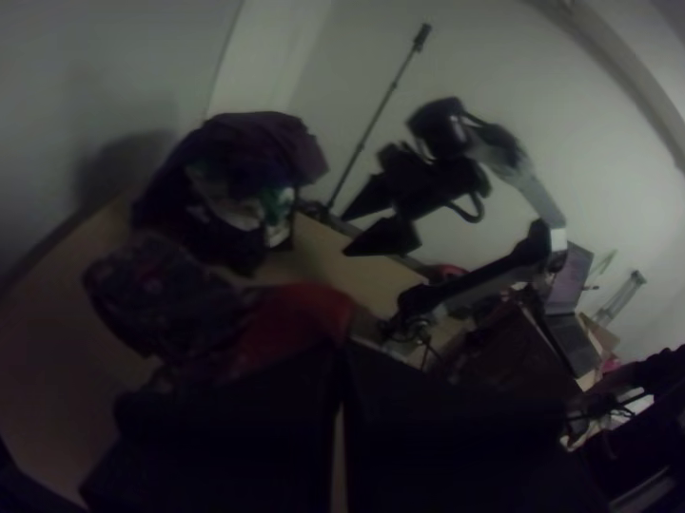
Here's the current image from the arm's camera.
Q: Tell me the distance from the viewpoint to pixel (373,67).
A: about 5.5 feet
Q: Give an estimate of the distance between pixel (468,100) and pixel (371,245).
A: about 5.5 feet
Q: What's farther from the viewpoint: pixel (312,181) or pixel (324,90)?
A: pixel (324,90)
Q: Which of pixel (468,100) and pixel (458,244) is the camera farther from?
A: pixel (458,244)
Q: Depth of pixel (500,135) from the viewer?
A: about 1.1 feet
